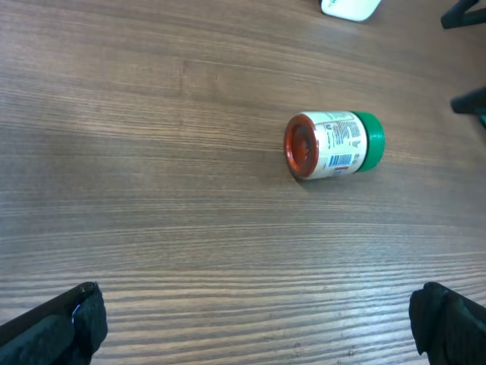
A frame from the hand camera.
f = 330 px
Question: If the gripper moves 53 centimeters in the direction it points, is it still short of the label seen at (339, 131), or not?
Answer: No.

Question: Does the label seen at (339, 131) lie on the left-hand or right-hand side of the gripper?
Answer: right

